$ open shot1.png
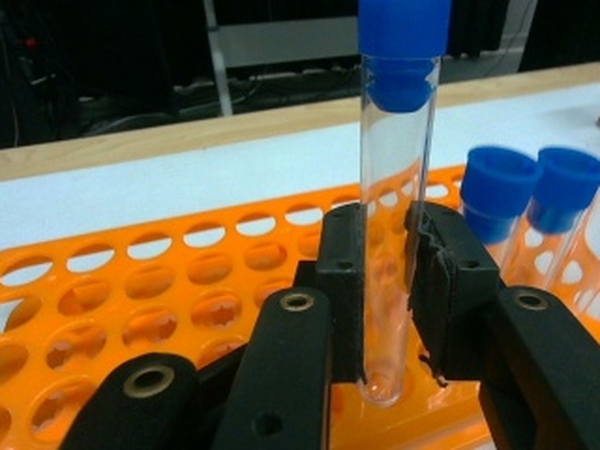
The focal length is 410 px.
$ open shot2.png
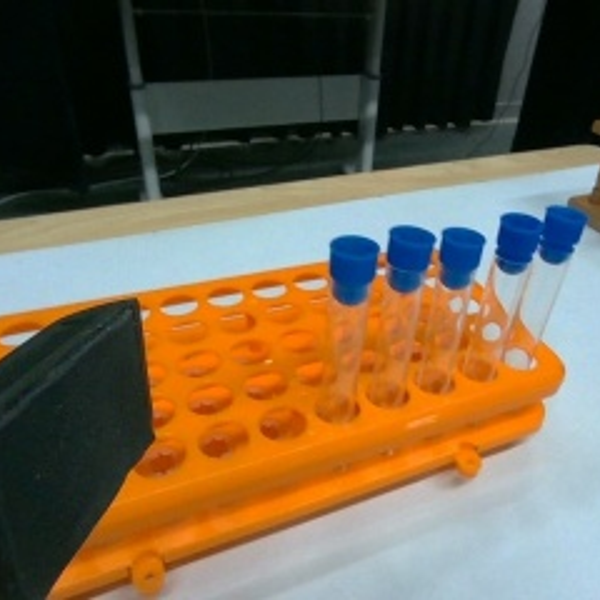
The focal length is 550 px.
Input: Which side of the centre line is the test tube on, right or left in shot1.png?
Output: Right
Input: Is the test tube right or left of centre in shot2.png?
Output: Right
